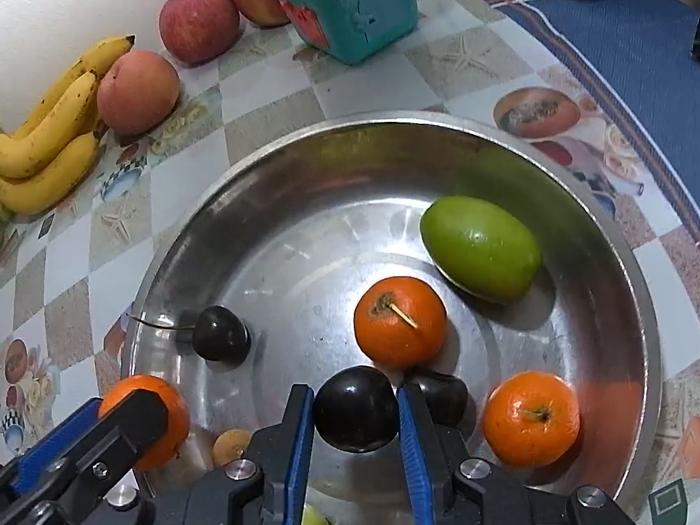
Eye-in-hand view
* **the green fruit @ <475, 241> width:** 36 millimeters
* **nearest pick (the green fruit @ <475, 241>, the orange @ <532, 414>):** the orange
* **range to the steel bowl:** 203 millimeters
